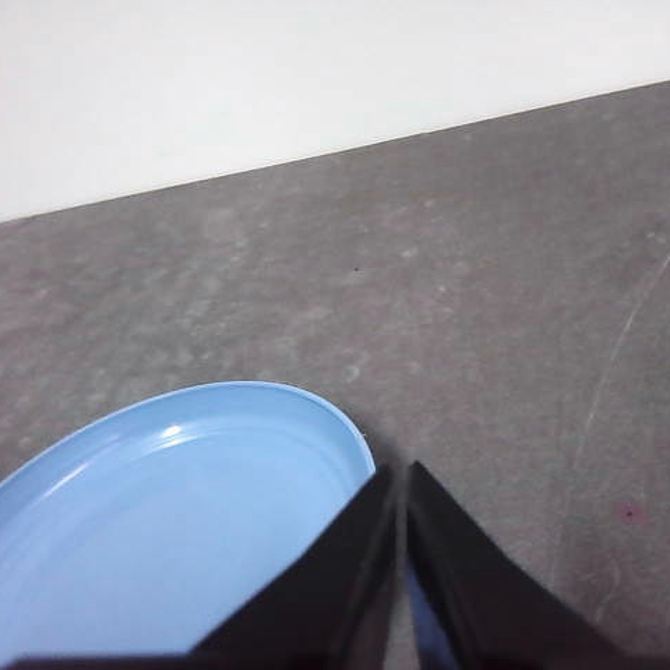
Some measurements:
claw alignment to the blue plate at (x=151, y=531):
0.113 metres left, 0.116 metres down
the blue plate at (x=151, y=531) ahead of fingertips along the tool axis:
0.132 metres
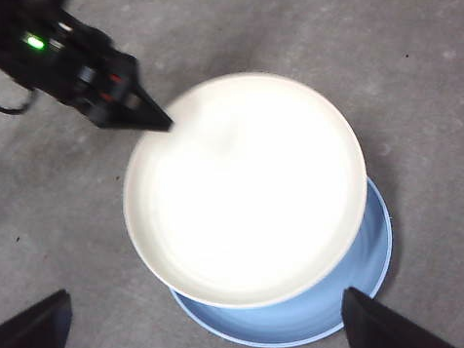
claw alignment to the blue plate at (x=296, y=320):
0.073 metres right, 0.152 metres down
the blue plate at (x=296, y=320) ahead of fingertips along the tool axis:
0.195 metres
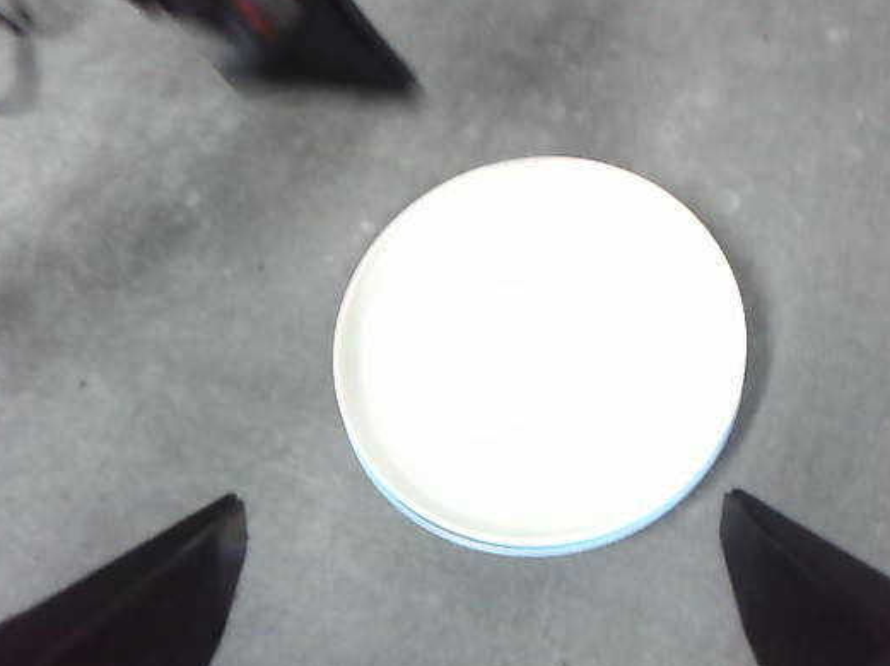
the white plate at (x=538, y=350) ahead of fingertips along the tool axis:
0.272 metres
